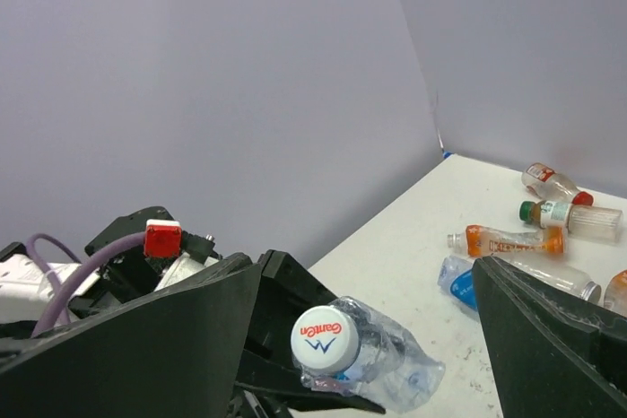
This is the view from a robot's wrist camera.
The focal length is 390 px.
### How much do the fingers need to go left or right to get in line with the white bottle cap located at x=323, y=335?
21 mm to the left

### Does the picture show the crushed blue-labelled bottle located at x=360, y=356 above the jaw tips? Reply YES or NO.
NO

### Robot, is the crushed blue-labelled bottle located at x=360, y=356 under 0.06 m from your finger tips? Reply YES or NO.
NO

